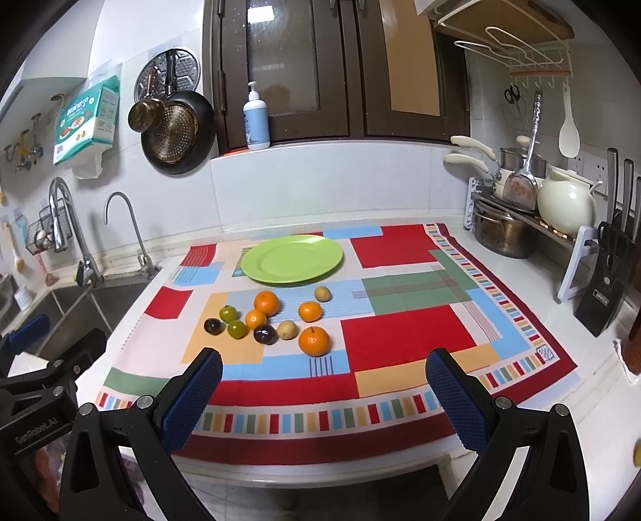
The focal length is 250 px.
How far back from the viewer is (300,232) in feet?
2.120

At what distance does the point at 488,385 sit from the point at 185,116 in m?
0.765

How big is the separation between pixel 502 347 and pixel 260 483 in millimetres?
356

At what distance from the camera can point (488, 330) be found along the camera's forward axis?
0.317 metres

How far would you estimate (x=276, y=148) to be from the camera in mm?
543

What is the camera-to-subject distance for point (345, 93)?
0.535 meters

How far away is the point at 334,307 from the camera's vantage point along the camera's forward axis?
1.315 ft

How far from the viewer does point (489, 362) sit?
0.267m

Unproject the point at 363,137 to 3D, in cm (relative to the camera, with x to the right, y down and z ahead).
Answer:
(11.0, -38.3, 60.2)

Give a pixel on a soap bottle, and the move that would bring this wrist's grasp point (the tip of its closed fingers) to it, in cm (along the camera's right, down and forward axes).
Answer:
[257,118], offset (-16.6, -42.1, 37.1)

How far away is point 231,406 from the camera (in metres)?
0.247

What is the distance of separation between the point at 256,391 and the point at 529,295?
0.521 meters

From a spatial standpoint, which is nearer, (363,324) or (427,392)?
(427,392)

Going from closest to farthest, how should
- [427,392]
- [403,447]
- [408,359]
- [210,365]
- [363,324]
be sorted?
[210,365], [403,447], [427,392], [408,359], [363,324]

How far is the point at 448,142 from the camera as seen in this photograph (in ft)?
2.014

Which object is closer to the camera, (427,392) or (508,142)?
(427,392)

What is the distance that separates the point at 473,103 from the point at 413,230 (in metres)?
0.479

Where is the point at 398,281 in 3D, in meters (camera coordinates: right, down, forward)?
(0.139, 0.012, 0.452)
